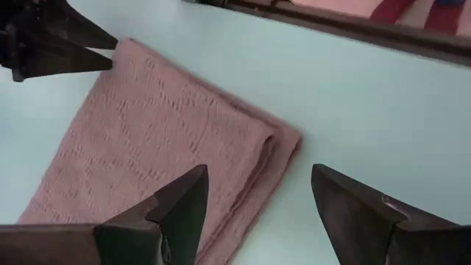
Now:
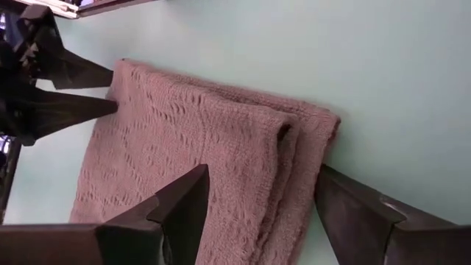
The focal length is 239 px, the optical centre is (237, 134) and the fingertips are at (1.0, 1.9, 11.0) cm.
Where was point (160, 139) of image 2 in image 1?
[161, 120]
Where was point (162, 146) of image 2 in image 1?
[161, 126]
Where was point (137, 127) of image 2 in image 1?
[137, 104]
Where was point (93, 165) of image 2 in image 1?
[82, 127]
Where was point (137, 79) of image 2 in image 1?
[151, 66]
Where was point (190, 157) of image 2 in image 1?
[188, 140]
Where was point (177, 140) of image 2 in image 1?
[178, 125]
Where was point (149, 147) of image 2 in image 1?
[147, 124]
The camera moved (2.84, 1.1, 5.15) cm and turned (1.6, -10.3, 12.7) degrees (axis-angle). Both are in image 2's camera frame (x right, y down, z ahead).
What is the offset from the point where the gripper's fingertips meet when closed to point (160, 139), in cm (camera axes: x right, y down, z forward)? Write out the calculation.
Same point in image 1: (161, 120)
Lens distortion: small
Without the rotation = (161, 120) rotated by (-1.6, 10.3, -12.7) degrees = (205, 139)
Parallax in x = 205 - 160 = 45 px
Pixels from centre = 205 - 237 = -32 px
Depth = (focal length * move right - pixels from centre * move ahead) / parallax = (239 * 2.84 - (-32) * 5.15) / 45 = (678.76 - (-164.8)) / 45 = 843.56 / 45 = 18.7 cm
Right of the camera = (x - centre x) * depth / focal length = (160 - 237) * 18.7 / 239 = -6.0 cm
Down from the camera = (y - centre y) * depth / focal length = (139 - 134) * 18.7 / 239 = 0.4 cm
From the fingertips = (right, down, depth) - fingertips = (-6.0, 0.4, 18.7) - (1.0, 1.9, 11.0) = (-7.0, -1.5, 7.7) cm
Would closing now pinch that exact spot? no
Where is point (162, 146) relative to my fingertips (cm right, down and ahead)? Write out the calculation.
Same point in image 1: (161, 126)
Lens distortion: small
Without the rotation = (161, 126) rotated by (-1.6, 10.3, -12.7) degrees = (207, 144)
Parallax in x = 207 - 162 = 45 px
Pixels from centre = 207 - 237 = -30 px
Depth = (focal length * move right - pixels from centre * move ahead) / parallax = (239 * 2.84 - (-30) * 5.15) / 45 = (678.76 - (-154.5)) / 45 = 833.26 / 45 = 18.5 cm
Right of the camera = (x - centre x) * depth / focal length = (162 - 237) * 18.5 / 239 = -5.8 cm
Down from the camera = (y - centre y) * depth / focal length = (146 - 134) * 18.5 / 239 = 0.9 cm
From the fingertips = (right, down, depth) - fingertips = (-5.8, 0.9, 18.5) - (1.0, 1.9, 11.0) = (-6.8, -1.0, 7.5) cm
Would closing now pinch that exact spot? no
